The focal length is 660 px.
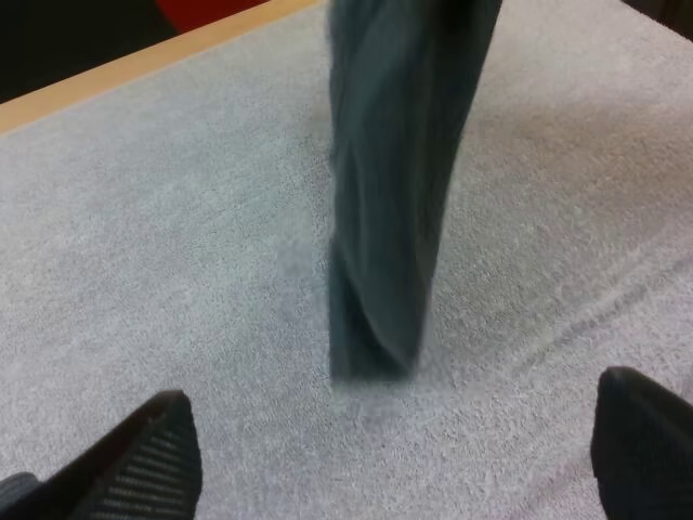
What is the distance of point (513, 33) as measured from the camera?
2.141 ft

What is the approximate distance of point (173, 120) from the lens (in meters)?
0.566

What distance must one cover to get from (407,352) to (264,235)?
143 millimetres

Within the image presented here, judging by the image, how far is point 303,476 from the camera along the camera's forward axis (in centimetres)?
38.7

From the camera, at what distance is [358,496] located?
380 mm

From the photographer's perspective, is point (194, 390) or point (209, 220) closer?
point (194, 390)

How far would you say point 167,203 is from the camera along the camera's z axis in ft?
1.677

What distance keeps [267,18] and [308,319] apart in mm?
351

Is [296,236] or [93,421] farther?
[296,236]

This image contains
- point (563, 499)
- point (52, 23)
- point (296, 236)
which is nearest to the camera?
point (563, 499)

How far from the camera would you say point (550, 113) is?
1.917ft

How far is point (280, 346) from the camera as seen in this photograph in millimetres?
438

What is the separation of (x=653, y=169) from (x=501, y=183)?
0.127 metres

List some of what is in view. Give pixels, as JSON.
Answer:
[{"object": "hanging towel", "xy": [395, 195]}]

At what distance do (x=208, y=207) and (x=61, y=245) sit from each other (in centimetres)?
10.8

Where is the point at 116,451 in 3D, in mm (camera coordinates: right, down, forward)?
(-30, 22, 80)

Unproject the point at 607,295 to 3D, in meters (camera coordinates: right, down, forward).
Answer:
(0.174, 0.017, 0.468)

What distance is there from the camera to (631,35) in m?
0.654
